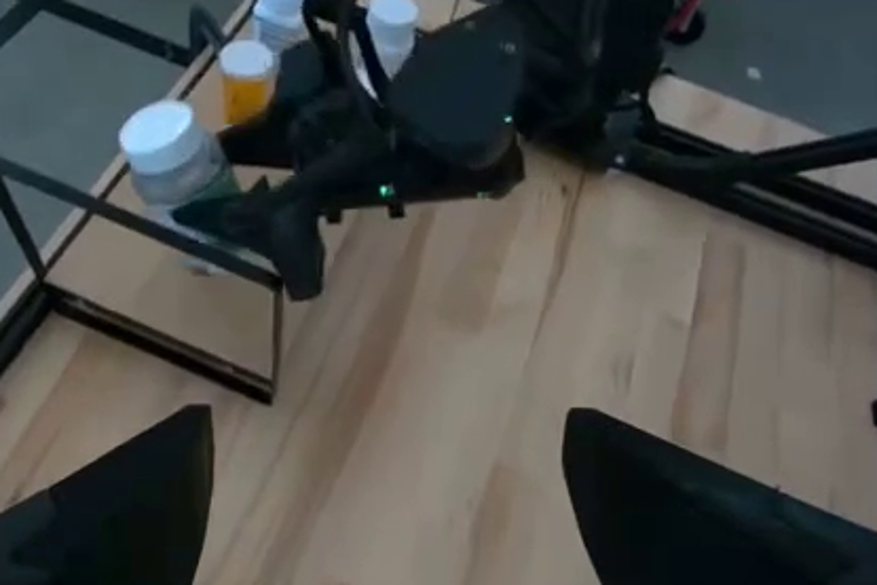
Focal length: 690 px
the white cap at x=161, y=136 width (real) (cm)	4.6
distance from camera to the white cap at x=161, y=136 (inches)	16.5
